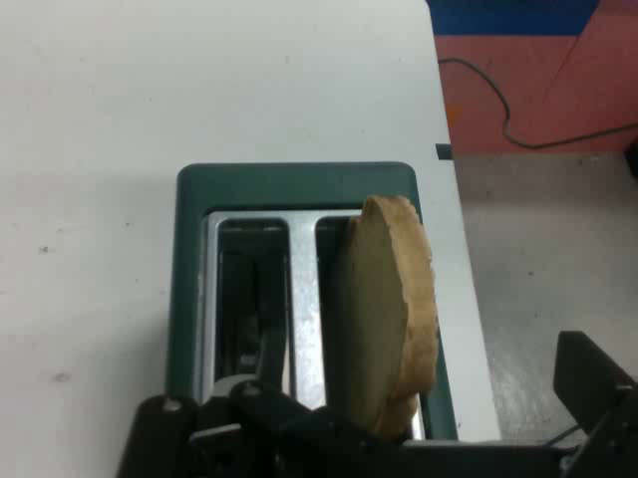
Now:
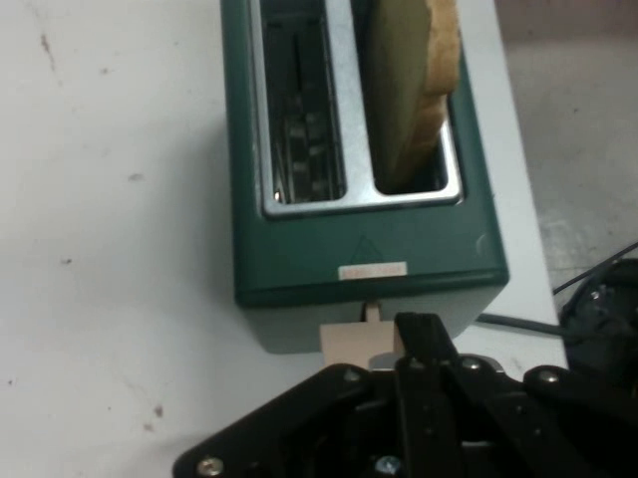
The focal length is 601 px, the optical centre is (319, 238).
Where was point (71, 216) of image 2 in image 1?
out of view
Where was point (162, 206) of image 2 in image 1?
[86, 414]
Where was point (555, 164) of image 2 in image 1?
[511, 327]
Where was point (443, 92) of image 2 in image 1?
[416, 391]
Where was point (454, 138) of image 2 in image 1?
[424, 422]
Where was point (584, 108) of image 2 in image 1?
[538, 271]
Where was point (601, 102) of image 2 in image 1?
[554, 266]
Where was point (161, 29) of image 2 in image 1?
[114, 206]
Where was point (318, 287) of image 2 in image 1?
out of view
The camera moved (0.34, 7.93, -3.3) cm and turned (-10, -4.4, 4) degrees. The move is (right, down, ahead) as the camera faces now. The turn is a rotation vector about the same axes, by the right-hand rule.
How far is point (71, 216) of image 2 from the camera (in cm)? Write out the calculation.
In image 1: out of view, so can't triangulate
Depth ≈ 46.9 cm
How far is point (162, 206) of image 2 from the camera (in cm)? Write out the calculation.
In image 1: (86, 414)
Lens distortion: small
Without the rotation = (86, 414) rotated by (10, 4.4, -4) degrees = (153, 315)
Disparity in y = 315 - 206 = 109 px
Pixels from centre = 315 - 238 = 77 px
Depth = (focal length × move down - pixels from centre × move ahead) / disparity = (601 × 7.93 - 77 × (-3.3)) / 109 = (4765.93 - (-254.1)) / 109 = 5020.03 / 109 = 46.1 cm
